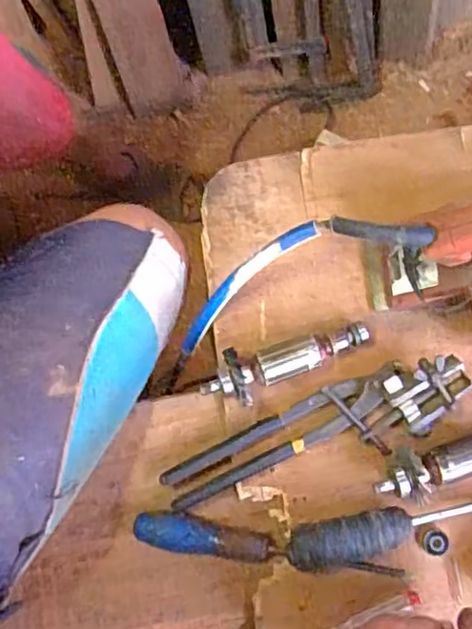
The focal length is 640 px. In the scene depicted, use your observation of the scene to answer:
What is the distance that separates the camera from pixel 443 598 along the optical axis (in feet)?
1.700

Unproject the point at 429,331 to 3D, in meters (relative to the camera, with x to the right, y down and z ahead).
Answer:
(0.174, 0.015, 0.560)

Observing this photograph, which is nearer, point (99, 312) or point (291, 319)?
point (99, 312)

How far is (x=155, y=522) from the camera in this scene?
1.746ft

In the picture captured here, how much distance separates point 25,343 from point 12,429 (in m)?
0.064

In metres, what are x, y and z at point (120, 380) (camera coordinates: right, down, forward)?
(-0.090, 0.052, 0.524)

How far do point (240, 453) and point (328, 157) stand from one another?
280 millimetres

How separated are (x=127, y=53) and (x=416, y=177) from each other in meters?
1.072

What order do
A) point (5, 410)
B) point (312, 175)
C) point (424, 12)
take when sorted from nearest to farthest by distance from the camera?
point (5, 410) → point (312, 175) → point (424, 12)

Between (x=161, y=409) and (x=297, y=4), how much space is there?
1.093 m

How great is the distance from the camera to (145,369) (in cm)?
54.6

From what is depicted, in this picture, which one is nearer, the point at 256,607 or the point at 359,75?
the point at 256,607

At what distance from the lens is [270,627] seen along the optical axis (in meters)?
0.527

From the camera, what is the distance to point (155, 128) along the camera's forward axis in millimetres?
1400

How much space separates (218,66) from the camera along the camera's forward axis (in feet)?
4.762

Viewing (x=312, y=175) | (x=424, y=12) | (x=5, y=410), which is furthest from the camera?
(x=424, y=12)

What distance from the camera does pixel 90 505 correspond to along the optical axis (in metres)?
0.558

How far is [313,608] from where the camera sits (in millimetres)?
523

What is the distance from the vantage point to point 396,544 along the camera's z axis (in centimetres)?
50.3

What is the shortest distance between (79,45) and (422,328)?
124.9 cm

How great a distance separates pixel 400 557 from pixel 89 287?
1.097 ft

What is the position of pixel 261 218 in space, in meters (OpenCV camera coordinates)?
(0.025, -0.089, 0.593)
